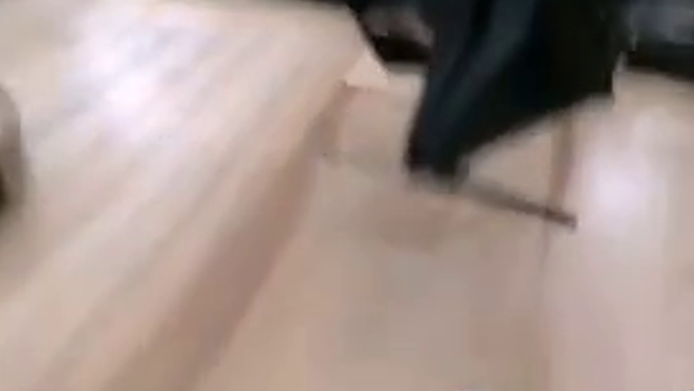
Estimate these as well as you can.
Relative to the camera, the surface at 57,159 sits at a depth of 43.7 cm.
The estimated depth of the surface at 179,62 from the camera is 53.7 cm.
Between the surface at 491,236 and the surface at 442,85, the more distant from the lens is the surface at 491,236.
Measured point to point, the surface at 442,85 and the surface at 404,37 are 9.1 cm apart.
